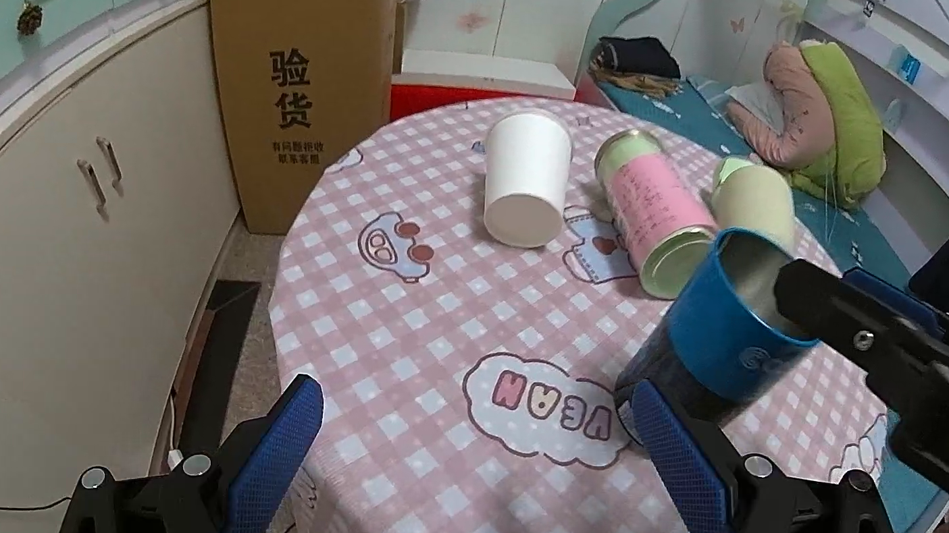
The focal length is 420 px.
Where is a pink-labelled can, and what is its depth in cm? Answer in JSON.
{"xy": [662, 221], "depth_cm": 25.4}
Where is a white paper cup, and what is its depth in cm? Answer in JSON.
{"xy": [527, 148], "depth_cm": 28.4}
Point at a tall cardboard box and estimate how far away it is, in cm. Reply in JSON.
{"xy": [302, 29], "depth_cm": 79.3}
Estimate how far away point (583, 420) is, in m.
0.209
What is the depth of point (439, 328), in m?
0.240
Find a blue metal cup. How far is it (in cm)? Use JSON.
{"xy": [722, 346], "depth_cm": 13.5}
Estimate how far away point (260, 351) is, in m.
0.948
